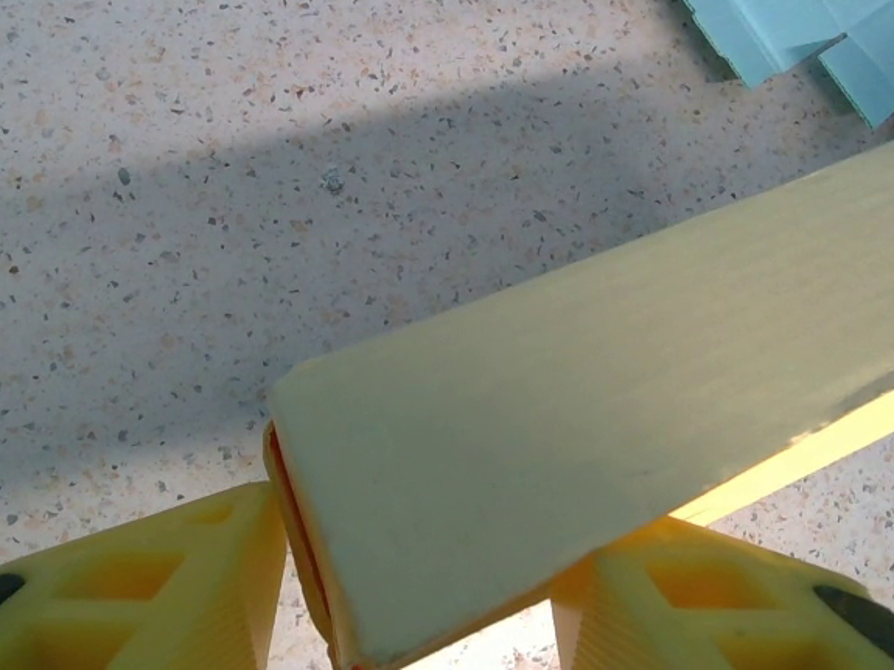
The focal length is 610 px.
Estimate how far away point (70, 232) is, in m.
0.179
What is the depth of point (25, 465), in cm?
16.7
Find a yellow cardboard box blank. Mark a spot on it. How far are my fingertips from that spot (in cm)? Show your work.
Where the fingertips would meet: at (414, 518), depth ≈ 9.3 cm
Yellow cardboard box blank: at (697, 366), depth ≈ 8.7 cm
Forward = object depth - fingertip depth = 8.7 - 9.3 = -0.6 cm
Right of the fingertips ≈ 4.1 cm
Down from the fingertips ≈ -2.4 cm
Distance = sqrt(forward^2 + right^2 + down^2) = sqrt((-0.6)^2 + 4.1^2 + (-2.4)^2) = 4.8 cm
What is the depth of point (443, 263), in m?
0.202
